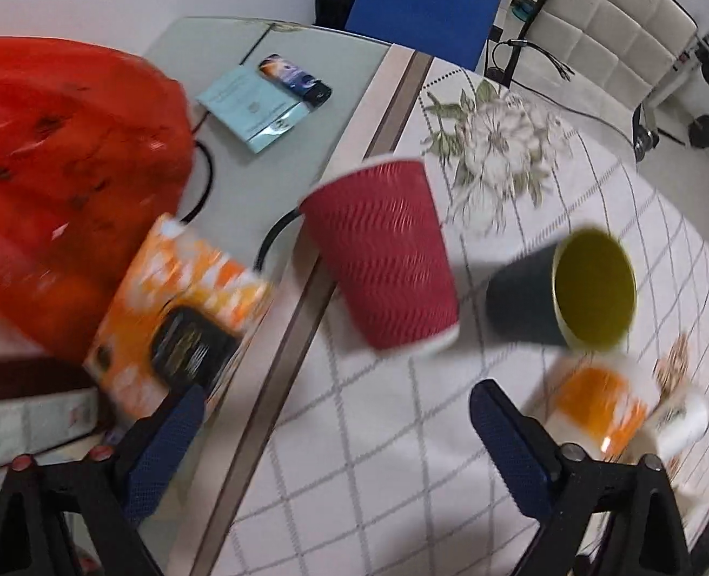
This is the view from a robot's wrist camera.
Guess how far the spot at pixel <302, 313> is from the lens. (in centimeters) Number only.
23.9
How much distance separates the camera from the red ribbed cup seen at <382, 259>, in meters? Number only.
0.175
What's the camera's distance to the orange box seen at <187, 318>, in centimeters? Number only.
18.6
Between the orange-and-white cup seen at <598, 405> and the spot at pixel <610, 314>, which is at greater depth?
orange-and-white cup seen at <598, 405>
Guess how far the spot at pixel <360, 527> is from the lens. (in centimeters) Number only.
22.2
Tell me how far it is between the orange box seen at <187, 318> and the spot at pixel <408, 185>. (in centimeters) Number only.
15.1
